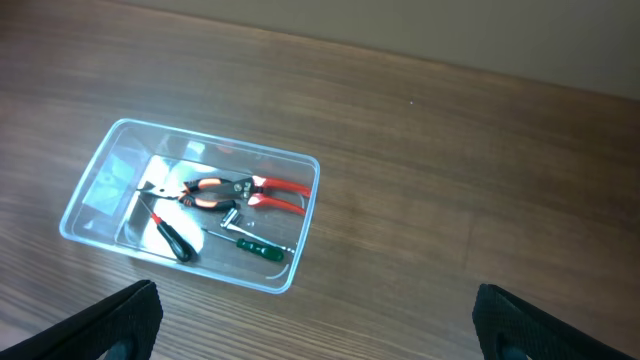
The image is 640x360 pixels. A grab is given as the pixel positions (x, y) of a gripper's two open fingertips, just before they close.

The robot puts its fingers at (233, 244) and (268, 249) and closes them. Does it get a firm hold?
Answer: No

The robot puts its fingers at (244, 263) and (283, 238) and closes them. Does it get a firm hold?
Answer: No

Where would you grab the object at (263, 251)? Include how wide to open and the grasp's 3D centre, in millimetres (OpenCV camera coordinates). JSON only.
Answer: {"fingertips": [[255, 262], [266, 237]], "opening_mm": 41, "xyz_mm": [-85, 108, 493]}

